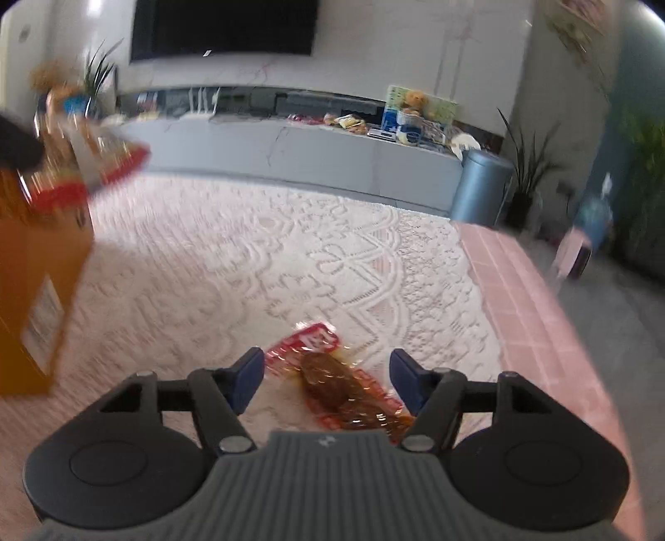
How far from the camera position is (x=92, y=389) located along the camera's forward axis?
15.5cm

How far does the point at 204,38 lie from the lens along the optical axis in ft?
4.179

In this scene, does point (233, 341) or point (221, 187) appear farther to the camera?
point (221, 187)

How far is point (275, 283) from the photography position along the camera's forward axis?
274 millimetres

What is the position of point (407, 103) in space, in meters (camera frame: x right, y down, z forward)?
(0.439, -0.972, 1.478)

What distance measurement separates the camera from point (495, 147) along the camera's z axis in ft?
5.227

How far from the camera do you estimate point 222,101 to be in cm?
155.5

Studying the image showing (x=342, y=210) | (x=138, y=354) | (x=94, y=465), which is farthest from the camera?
(x=342, y=210)

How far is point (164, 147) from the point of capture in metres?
1.534

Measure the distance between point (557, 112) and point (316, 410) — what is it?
2206 millimetres

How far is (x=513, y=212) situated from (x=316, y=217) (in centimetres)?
168.6

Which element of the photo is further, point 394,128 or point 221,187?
point 394,128

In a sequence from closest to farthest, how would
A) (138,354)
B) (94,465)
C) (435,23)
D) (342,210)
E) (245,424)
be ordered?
(94,465), (245,424), (138,354), (342,210), (435,23)

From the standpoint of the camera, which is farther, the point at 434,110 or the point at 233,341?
the point at 434,110

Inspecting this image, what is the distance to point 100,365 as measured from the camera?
0.172m

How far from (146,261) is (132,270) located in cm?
1.8

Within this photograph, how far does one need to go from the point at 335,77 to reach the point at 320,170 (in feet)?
1.880

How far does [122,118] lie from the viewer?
1507mm

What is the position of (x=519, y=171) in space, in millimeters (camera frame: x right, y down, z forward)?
(1136, -648, 1511)

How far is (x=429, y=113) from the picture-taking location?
4.922ft

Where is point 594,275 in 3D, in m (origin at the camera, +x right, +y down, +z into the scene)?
(1.625, -0.033, 1.380)

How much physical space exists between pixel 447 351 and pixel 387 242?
165 mm

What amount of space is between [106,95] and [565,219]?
11.212 ft
